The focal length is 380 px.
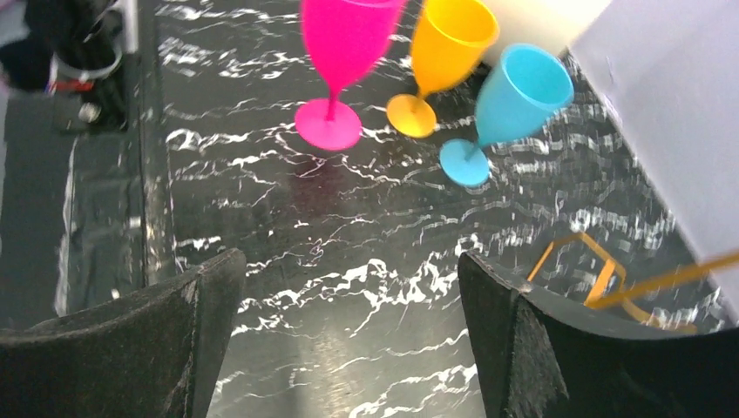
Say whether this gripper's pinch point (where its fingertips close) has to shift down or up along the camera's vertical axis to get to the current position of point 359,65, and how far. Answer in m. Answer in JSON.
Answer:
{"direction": "up", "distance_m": 0.143}

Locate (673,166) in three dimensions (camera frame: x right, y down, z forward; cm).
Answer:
(47.8, -7.3, 58.8)

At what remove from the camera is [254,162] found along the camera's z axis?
449 millimetres

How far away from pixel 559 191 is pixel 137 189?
1.799 ft

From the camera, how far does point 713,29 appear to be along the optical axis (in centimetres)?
52.7

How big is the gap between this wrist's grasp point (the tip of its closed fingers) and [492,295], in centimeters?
5.9

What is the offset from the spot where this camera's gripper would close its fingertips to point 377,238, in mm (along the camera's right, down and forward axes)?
(17, 12, 295)

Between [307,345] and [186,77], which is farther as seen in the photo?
[186,77]

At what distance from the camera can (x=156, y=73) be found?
1.548ft

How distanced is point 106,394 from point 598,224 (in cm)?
60.4

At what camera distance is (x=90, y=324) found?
0.073 meters

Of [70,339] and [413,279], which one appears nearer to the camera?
[70,339]

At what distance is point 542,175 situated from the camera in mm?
555

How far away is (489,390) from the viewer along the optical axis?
0.376 ft

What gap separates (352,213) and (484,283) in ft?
1.111

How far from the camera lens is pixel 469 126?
56.2cm

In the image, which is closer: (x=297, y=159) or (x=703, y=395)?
(x=703, y=395)

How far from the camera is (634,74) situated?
2.069 feet

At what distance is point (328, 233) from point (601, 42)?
621 mm

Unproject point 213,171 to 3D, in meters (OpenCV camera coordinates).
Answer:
(-0.179, -0.047, 0.431)

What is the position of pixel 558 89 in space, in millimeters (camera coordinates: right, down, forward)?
(203, -133, 404)

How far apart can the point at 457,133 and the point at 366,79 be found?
0.155 meters

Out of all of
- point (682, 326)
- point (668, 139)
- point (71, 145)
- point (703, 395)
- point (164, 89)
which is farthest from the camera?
point (668, 139)

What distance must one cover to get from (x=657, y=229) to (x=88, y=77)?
2.595ft

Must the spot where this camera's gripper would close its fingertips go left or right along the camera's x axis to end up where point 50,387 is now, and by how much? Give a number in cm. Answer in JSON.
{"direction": "left", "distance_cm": 4.1}

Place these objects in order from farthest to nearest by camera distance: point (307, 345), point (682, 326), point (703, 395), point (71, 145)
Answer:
point (682, 326) → point (71, 145) → point (307, 345) → point (703, 395)

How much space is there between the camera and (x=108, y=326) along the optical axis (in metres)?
0.073
